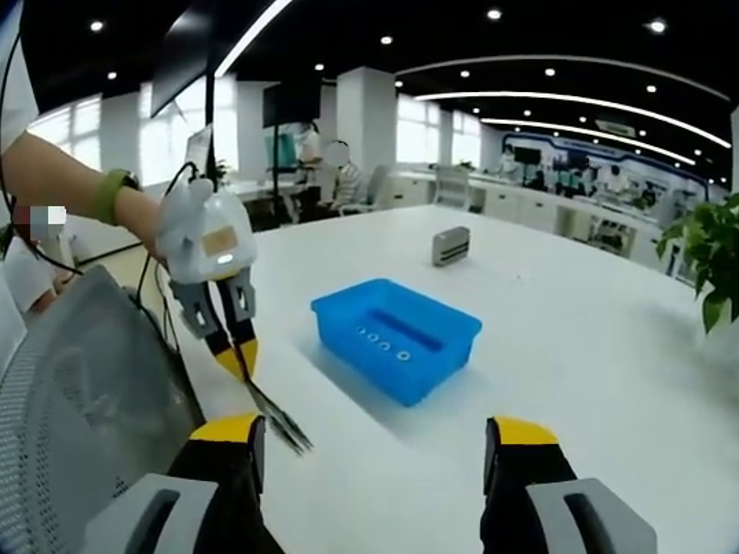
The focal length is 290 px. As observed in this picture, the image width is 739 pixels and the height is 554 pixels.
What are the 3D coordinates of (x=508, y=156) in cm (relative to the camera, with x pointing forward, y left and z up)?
(490.2, -272.5, 239.3)

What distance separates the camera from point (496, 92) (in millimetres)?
3995

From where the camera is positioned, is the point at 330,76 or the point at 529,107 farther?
the point at 529,107

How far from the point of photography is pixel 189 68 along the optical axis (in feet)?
1.756

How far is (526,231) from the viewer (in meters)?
0.948

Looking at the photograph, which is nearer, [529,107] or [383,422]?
[383,422]

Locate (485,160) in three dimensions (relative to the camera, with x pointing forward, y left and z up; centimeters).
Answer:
(557.0, -248.6, 253.4)

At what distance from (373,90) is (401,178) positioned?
4.929 feet

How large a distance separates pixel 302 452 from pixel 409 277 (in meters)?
0.395

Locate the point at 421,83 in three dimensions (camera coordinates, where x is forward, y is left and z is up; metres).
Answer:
(4.383, -0.941, 3.538)

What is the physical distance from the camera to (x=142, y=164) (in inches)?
114.60

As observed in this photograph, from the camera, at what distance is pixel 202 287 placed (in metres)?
0.233

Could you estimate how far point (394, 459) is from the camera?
20.2 centimetres

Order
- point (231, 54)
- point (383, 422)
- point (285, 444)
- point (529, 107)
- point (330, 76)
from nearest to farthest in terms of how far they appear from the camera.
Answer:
point (285, 444)
point (383, 422)
point (231, 54)
point (330, 76)
point (529, 107)

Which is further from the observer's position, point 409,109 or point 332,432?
point 409,109

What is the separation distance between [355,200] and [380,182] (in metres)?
0.296

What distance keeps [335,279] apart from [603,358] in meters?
0.463

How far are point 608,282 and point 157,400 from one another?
864 mm

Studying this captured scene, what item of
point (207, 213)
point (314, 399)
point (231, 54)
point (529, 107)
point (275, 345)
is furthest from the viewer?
point (529, 107)

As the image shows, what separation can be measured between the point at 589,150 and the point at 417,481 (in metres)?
5.912

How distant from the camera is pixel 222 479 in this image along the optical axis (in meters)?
0.081

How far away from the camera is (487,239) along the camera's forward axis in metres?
0.814

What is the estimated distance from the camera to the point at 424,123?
5.272 m
